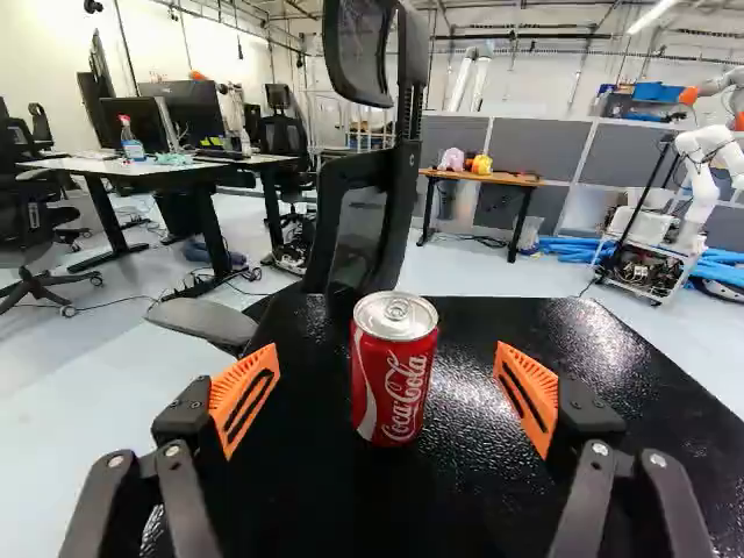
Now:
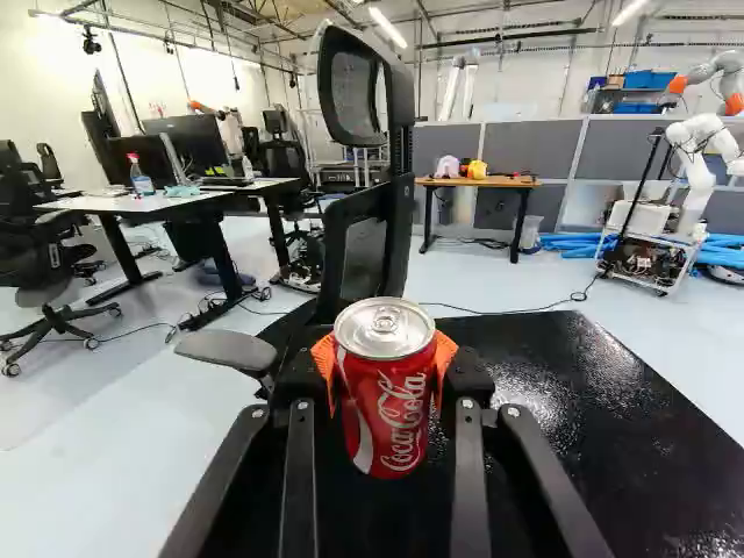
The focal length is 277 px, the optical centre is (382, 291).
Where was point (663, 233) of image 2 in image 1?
[662, 242]
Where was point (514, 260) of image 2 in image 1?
[511, 260]
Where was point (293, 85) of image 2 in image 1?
[300, 65]
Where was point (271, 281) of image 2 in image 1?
[262, 262]
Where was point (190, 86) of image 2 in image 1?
[192, 57]
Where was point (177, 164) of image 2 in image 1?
[171, 130]
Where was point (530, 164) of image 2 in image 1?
[535, 164]
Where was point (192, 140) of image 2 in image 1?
[189, 108]
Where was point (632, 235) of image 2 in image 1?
[632, 242]
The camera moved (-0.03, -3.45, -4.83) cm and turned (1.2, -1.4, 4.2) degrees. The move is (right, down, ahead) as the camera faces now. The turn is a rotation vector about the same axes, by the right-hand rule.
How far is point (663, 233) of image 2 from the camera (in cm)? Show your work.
In image 1: (662, 242)
Lens distortion: too large to triangulate
Depth by eye ≈ 191.7 cm
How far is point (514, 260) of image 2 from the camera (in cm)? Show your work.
In image 1: (511, 260)
Lens distortion: small
Without the rotation = (511, 260) rotated by (-1.2, 1.4, -4.2) degrees = (517, 256)
Parallax in y = 256 - 260 = -4 px, too small to triangulate
Depth by eye ≈ 263.1 cm
